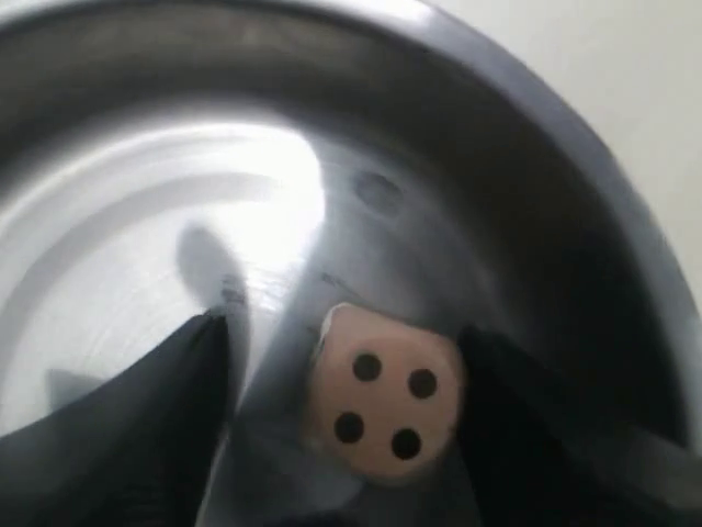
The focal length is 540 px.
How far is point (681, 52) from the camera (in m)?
0.142
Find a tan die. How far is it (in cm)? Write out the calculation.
Position in the image: (388, 379)
Opposite edges: (358, 472), (406, 326)
Size in pixels = sqrt((406 - 358)^2 + (472 - 326)^2) = 154 px
True size: about 2.6 cm
Distance = focal length * true size / size in pixels = 540 * 2.6 / 154 = 9.1 cm
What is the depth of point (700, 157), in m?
0.141
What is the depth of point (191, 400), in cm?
8.4
